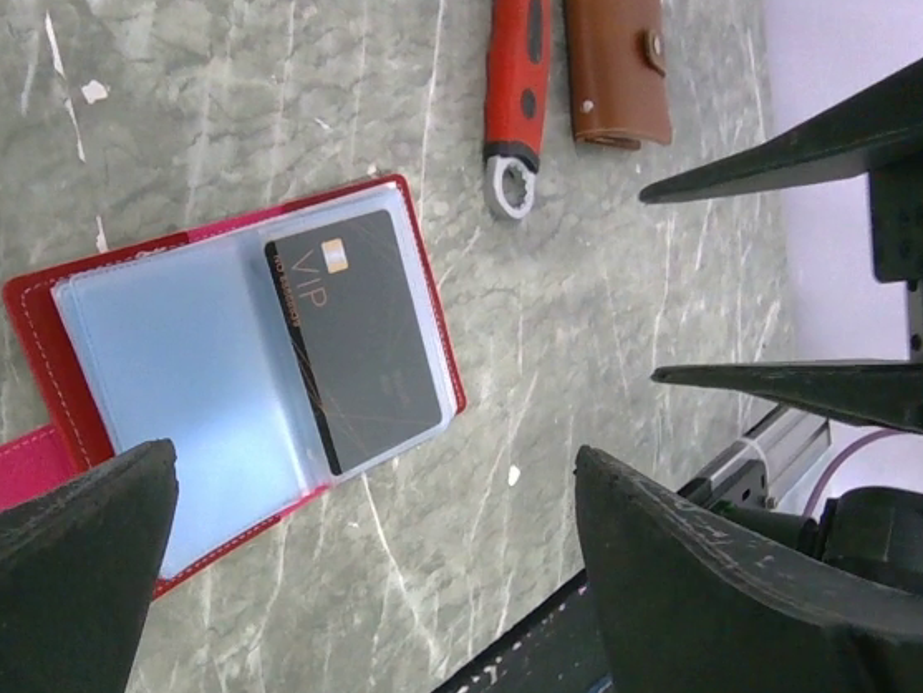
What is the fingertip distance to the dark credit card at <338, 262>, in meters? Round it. 0.12
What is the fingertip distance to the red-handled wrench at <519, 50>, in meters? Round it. 0.26
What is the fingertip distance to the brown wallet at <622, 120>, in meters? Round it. 0.31
